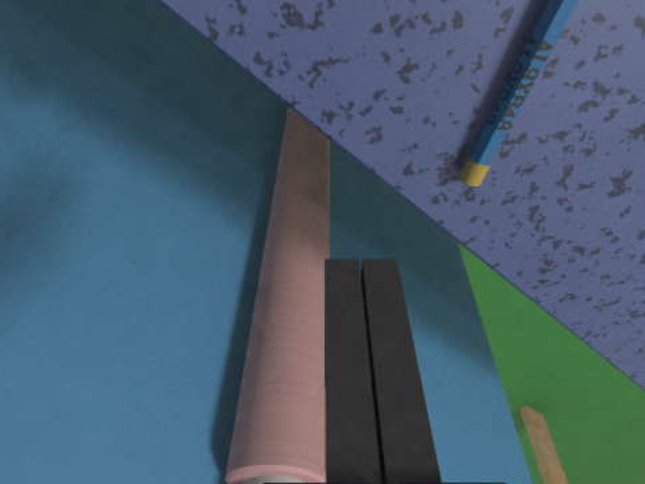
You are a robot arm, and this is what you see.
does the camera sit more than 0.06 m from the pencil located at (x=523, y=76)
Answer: yes
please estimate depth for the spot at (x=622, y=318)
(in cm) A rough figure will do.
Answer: 22 cm
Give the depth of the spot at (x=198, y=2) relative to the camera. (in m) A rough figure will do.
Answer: 0.12 m
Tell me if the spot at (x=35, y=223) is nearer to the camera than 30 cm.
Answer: no
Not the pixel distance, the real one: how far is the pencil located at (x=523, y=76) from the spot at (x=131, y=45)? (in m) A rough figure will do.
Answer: 0.68 m
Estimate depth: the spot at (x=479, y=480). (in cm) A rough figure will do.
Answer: 64 cm
